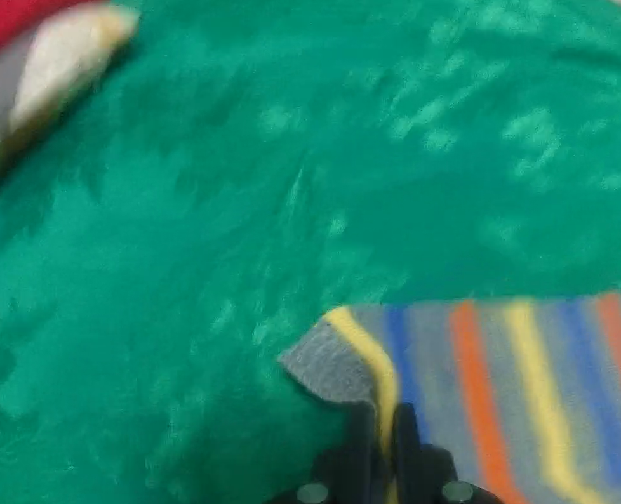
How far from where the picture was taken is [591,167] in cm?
18.9

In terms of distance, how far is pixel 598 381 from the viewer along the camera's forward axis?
0.121 metres

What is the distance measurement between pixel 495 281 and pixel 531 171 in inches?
3.10

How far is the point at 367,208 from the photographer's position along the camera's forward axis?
168mm

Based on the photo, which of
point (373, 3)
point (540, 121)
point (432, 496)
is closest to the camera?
point (432, 496)

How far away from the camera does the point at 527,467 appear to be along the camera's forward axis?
105 millimetres

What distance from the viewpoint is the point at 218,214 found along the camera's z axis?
169mm

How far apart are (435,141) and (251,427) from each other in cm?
16.0

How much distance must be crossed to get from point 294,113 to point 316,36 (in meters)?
0.097

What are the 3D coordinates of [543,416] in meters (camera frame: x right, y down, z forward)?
(0.084, 0.058, 0.116)

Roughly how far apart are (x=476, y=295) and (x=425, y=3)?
0.301 metres

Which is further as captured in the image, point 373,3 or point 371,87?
point 373,3

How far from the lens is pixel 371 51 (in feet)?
0.797

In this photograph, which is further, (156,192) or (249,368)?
(156,192)

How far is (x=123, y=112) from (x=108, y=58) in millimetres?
76

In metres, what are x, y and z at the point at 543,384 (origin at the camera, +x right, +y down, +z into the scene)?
(0.087, 0.048, 0.123)

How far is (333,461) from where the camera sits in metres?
0.085

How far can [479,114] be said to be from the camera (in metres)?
0.207

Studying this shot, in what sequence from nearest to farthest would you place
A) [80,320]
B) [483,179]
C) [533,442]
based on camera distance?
[533,442] → [80,320] → [483,179]

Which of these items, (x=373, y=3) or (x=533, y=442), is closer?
(x=533, y=442)

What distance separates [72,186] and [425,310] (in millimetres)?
194

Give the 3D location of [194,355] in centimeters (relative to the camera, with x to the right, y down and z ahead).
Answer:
(-4.3, 3.6, 13.5)

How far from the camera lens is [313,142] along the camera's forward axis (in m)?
0.192
